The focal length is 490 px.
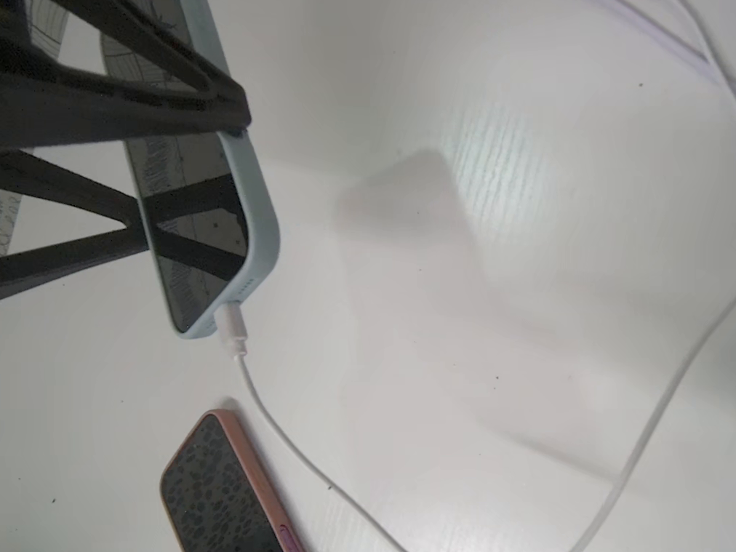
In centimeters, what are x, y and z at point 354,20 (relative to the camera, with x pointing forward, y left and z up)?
(33.4, 0.3, 14.8)

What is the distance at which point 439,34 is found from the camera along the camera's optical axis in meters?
0.288

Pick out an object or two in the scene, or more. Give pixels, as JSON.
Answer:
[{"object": "white charging cable", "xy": [620, 480]}]

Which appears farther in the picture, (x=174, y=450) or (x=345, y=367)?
(x=174, y=450)

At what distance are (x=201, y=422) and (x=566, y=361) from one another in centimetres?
23.5

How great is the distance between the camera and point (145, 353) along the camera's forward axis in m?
0.406

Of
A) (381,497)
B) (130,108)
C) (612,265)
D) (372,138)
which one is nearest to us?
(130,108)

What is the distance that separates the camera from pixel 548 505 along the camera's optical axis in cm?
19.3

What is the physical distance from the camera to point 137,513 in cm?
37.5

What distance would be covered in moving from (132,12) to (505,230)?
158 millimetres

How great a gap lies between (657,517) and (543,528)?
0.048m

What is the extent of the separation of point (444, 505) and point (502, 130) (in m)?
0.177

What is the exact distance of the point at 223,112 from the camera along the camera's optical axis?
0.623ft

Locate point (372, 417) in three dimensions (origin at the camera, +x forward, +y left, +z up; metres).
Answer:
(0.262, -0.004, -0.071)

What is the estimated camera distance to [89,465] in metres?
0.425

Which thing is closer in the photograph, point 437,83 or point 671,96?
point 671,96

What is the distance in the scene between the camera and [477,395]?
22.6cm

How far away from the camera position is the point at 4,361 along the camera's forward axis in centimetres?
55.0
